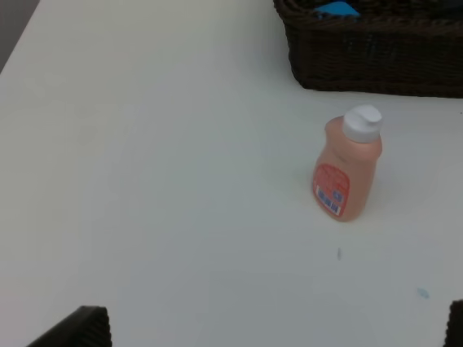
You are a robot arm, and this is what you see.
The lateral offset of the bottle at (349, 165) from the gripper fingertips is 6.2 centimeters right.
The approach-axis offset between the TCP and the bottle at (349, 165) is 25.4 centimeters.
